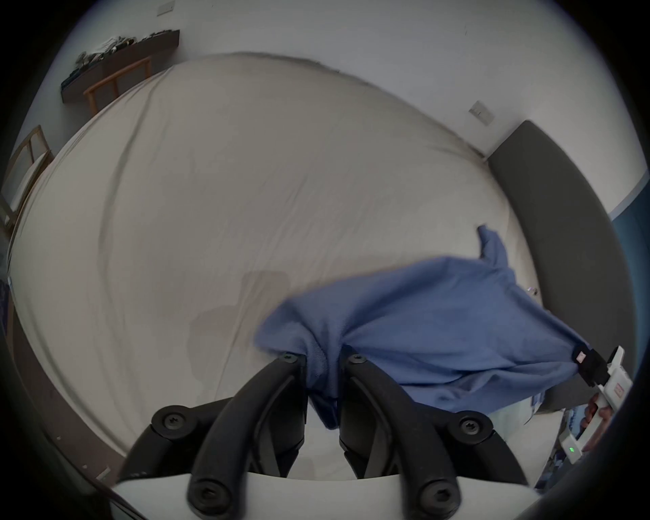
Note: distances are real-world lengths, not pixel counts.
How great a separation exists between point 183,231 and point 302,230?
147 mm

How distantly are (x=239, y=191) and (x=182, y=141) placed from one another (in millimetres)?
180

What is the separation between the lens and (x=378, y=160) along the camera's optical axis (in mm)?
361

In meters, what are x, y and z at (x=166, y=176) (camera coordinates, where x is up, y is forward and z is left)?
(0.124, 0.202, 0.234)

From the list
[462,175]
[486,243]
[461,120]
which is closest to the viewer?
[486,243]

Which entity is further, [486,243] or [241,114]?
[486,243]

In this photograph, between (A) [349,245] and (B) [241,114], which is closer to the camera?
(A) [349,245]

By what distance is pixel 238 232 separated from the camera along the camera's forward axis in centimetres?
20.9

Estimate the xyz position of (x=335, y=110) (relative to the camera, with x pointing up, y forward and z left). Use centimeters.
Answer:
(40.3, 41.5, -2.7)

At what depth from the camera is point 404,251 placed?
0.278m

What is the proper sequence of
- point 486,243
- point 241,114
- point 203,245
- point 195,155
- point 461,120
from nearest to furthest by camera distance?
point 203,245 < point 195,155 < point 241,114 < point 486,243 < point 461,120

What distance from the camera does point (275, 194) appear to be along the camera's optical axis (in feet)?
0.804

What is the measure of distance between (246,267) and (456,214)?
0.459 metres

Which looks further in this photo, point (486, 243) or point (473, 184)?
point (473, 184)

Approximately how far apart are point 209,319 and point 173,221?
0.425ft

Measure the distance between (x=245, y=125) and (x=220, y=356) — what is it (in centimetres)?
38.3

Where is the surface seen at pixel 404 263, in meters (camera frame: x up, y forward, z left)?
(-0.003, 0.268, -0.115)

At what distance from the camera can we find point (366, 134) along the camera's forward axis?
0.400 m

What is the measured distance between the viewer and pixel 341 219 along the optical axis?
0.861 ft

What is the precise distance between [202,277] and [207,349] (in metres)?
0.074

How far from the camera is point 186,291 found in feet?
0.542

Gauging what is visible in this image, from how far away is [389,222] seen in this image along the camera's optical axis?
0.292m

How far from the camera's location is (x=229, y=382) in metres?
0.146
